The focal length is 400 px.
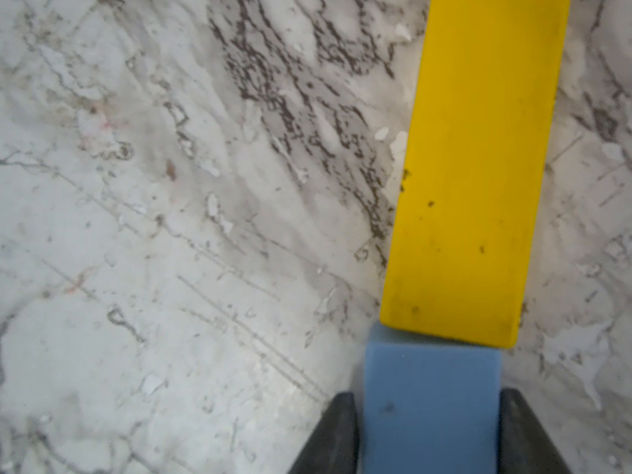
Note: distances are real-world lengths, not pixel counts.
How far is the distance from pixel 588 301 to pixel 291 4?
3.98 inches

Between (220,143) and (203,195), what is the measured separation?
1.3 centimetres

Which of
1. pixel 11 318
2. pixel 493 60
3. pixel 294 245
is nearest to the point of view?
pixel 493 60

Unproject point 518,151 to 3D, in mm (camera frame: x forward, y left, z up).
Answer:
(75, -42, 16)

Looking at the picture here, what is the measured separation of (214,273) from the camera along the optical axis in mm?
112

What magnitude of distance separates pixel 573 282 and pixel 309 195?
6.8 centimetres

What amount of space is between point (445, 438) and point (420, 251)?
0.037 meters

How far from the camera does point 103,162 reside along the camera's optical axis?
0.117 meters

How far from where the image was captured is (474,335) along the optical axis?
8.2 cm

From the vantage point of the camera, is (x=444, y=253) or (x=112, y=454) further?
(x=112, y=454)

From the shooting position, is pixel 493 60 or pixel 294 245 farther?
pixel 294 245

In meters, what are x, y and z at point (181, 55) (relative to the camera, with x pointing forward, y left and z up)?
(0.109, 0.032, 0.043)

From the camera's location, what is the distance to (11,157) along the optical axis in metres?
0.123

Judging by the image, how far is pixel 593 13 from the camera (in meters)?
0.080

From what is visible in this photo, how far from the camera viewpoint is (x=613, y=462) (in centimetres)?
9.0

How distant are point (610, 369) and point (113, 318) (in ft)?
0.410

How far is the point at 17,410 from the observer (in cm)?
12.9

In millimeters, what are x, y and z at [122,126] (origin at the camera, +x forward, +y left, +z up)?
(115, 47, 27)

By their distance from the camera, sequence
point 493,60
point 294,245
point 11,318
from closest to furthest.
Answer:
point 493,60, point 294,245, point 11,318

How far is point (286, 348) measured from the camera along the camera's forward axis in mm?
109

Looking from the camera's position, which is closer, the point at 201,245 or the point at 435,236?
the point at 435,236

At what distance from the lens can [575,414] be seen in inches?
3.58

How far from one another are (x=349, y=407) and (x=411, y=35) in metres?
0.083
